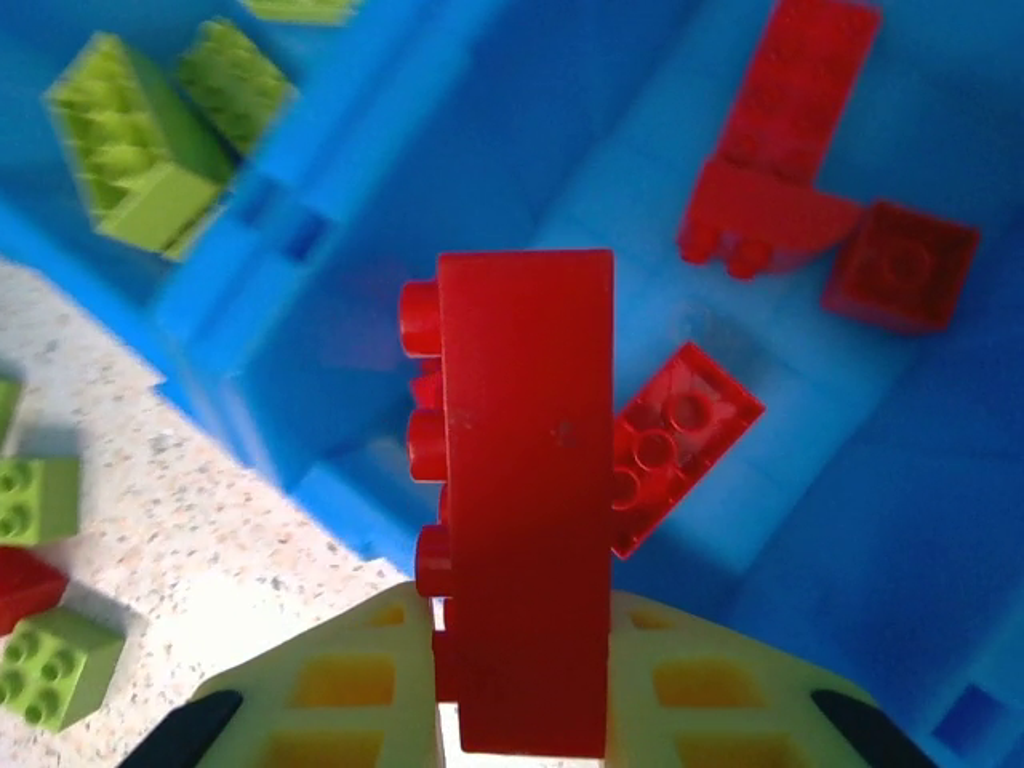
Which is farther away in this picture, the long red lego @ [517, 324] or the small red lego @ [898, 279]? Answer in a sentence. Between the long red lego @ [517, 324] and the small red lego @ [898, 279], the greater distance from the camera belongs to the small red lego.
